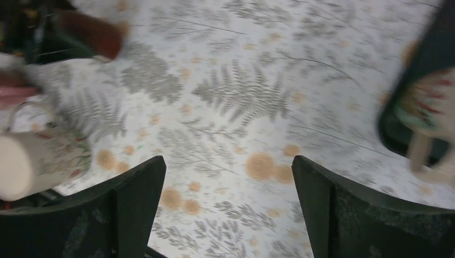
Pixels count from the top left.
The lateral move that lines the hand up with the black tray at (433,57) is twenty-seven centimetres to the right.
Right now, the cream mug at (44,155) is thirty-five centimetres from the gripper tips.
